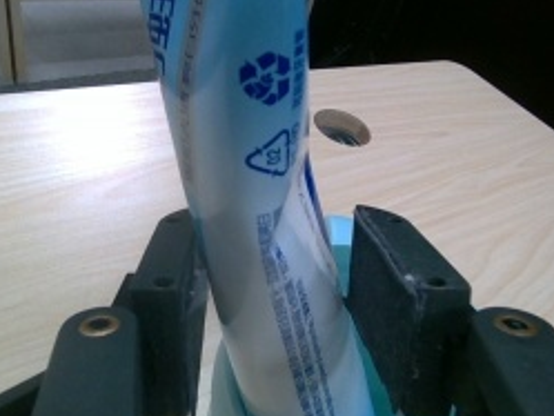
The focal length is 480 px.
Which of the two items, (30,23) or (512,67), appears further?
(30,23)

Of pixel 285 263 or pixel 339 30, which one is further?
pixel 339 30

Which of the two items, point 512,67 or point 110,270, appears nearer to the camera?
point 110,270

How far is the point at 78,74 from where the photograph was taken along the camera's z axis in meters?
1.480

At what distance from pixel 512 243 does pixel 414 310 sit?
0.324 m

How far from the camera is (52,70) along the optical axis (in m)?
1.442

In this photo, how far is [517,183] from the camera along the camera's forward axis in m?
0.428

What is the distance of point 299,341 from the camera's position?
3.30 inches

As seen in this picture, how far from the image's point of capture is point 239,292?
0.266 ft

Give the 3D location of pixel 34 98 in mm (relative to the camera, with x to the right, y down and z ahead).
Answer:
(-167, -75, 318)

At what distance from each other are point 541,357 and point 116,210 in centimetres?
24.2

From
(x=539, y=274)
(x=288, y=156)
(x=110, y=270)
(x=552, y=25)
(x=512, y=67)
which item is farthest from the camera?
(x=512, y=67)

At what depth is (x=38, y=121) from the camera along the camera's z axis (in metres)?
0.304

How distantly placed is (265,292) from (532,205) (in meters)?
0.390

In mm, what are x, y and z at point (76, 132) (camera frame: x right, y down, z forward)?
(-132, -50, 307)

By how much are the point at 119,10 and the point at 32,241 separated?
1.744 m

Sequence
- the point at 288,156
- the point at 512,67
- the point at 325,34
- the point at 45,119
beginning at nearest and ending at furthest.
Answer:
1. the point at 288,156
2. the point at 45,119
3. the point at 512,67
4. the point at 325,34

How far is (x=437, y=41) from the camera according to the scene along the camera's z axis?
53.31 inches

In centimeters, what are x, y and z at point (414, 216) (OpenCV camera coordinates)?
(9.6, 0.6, 35.1)

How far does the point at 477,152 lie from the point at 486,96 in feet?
0.419

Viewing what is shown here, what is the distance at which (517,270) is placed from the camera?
34.3 cm

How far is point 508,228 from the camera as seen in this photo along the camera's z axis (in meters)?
0.376

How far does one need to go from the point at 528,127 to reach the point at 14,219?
1.600ft
